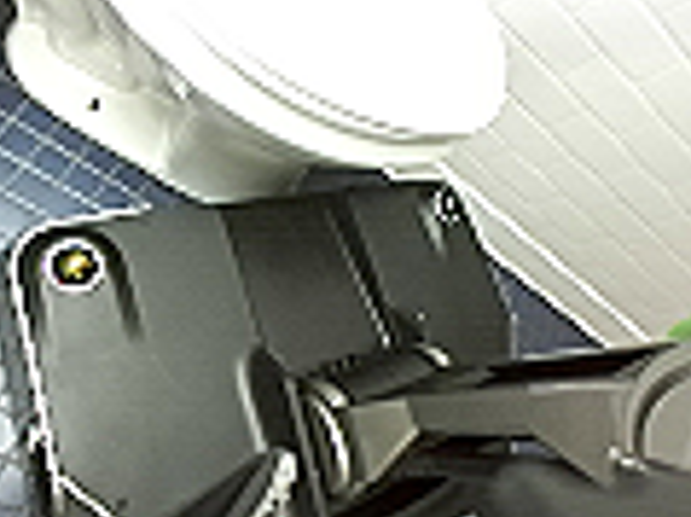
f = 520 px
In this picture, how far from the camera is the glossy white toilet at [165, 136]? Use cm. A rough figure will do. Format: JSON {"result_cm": 90}
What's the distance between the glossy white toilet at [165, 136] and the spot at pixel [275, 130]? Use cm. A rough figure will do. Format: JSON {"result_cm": 43}
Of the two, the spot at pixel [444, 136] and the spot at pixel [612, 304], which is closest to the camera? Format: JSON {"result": "spot at pixel [444, 136]"}
